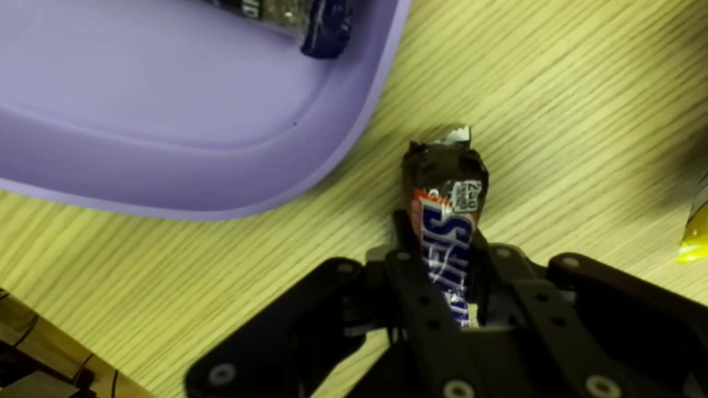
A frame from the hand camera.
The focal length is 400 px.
Q1. For the spot at pixel column 90, row 328 and the spot at pixel column 214, row 72, which is farther from the camera?
A1. the spot at pixel column 90, row 328

Q2. What's the distance from my viewpoint to the spot at pixel column 269, row 198?
A2. 132 mm

Q3. Estimate how far from the lens the spot at pixel column 116, row 309 is.
A3. 184 mm

Q4. Given 350 mm, is the purple tray at column 165, row 83 nearer the camera than that?
A4. yes

Q5. camera to the spot at pixel column 421, row 73 distance pls
A5. 148 mm

